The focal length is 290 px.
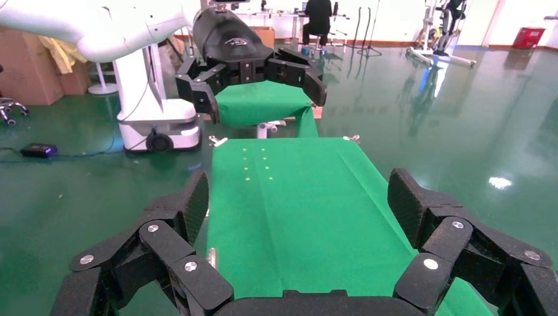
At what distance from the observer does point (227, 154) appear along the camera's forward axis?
1014 mm

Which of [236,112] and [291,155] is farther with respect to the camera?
[236,112]

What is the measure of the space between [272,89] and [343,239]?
1.024 metres

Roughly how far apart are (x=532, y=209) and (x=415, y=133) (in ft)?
2.911

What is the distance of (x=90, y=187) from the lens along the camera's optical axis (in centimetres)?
151.3

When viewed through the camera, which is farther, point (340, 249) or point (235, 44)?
point (340, 249)

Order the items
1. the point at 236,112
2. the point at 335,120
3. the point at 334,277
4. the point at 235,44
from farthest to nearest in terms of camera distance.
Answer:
1. the point at 335,120
2. the point at 236,112
3. the point at 334,277
4. the point at 235,44

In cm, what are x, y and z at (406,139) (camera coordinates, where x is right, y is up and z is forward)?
(93.3, 16.3, 211.9)

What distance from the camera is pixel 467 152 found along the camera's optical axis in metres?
1.974

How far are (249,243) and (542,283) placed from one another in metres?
0.640

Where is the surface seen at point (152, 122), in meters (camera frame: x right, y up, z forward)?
(-0.789, 0.241, 1.763)

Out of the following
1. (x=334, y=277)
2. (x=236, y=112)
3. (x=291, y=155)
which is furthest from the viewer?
(x=236, y=112)

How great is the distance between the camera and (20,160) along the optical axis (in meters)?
1.701

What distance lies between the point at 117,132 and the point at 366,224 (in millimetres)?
1908

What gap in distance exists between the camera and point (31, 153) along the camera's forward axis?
1701 millimetres

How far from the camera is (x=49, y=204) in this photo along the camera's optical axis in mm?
1390

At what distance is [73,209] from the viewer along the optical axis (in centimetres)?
137.3

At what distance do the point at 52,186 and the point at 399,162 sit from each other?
6.625 ft

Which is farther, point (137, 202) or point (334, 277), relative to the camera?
point (137, 202)

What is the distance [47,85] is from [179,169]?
1.531 metres

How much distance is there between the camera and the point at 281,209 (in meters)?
0.779

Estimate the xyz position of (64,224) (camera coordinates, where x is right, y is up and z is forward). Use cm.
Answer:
(-97.8, -28.8, 128.6)

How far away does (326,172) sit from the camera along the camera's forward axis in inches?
36.45
